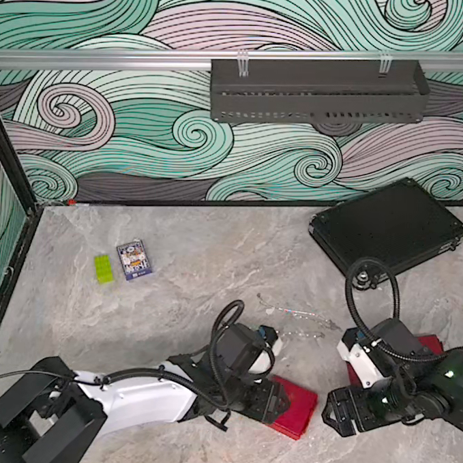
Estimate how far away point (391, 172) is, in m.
1.217
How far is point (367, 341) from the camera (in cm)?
64.7
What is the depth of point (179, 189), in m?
1.244
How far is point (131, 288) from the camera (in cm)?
107.5
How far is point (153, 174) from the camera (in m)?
1.233
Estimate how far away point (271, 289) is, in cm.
107.4
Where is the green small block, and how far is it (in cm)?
(103, 263), 109.6 cm
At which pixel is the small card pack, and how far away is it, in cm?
(134, 261), 110.4 cm
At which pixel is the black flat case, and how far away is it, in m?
(371, 233), 1.123 m
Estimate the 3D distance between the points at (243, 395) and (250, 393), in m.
0.018
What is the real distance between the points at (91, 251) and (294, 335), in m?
0.503
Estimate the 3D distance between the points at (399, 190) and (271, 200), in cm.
31.7
